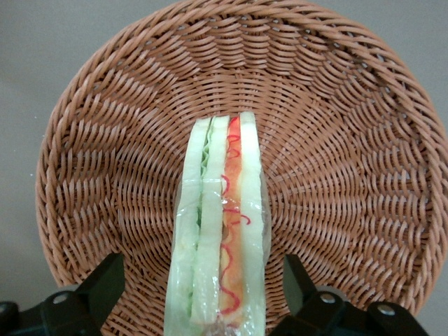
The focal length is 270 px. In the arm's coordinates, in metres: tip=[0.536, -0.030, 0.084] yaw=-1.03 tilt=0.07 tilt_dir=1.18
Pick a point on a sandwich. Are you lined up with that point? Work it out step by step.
Sandwich: at (220, 238)
Spot straight below the gripper: (205, 258)
Error right in the image ≈ 0.011 m
Error up in the image ≈ 0.018 m
Image right, in the arm's axes = (cos(yaw), sin(yaw)) = (cos(-1.03), sin(-1.03)) = (0.515, -0.857)
Image up, in the arm's axes = (-sin(yaw), cos(yaw)) = (0.857, 0.515)
Move = error right × image right + error up × image up = 0.011 × (0.515, -0.857) + 0.018 × (0.857, 0.515) = (0.021, 0.000) m
New position = tip + move = (0.536, -0.030) + (0.021, 0.000) = (0.557, -0.030) m
Length of the move = √(0.021² + 0.000²) = 0.021 m
Lined up (within 0.02 m)? 0.021 ≥ 0.02, so no
